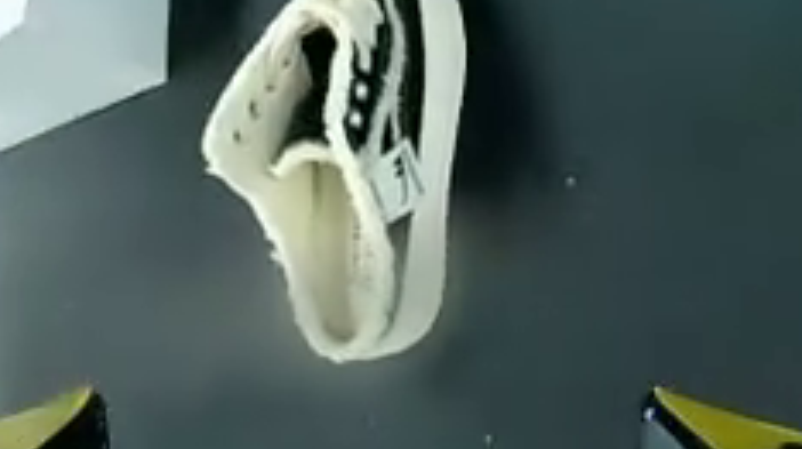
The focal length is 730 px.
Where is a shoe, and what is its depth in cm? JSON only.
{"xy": [361, 125], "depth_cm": 35.0}
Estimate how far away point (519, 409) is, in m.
0.36
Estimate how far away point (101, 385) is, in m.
0.52
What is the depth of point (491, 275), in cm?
38.8
